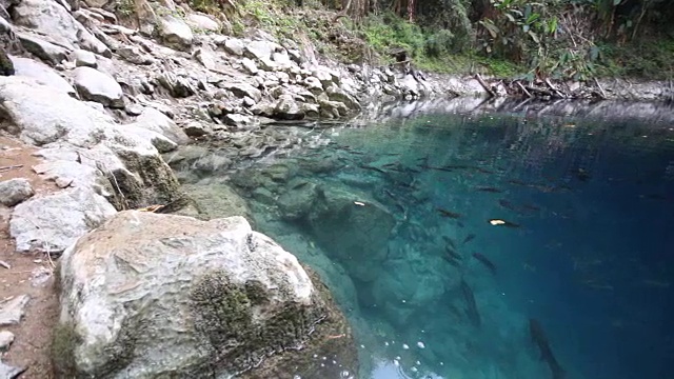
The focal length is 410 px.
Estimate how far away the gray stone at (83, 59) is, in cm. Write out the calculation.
Edges: (72, 56), (96, 58)
Actual span ≈ 31.1 cm
Span in the image = √((96 − 72)² + (58 − 56)²) = 24 px
Distance from the camera = focal length × actual span ÷ span in the image = 410 × 31.1 ÷ 24 = 531.3 cm
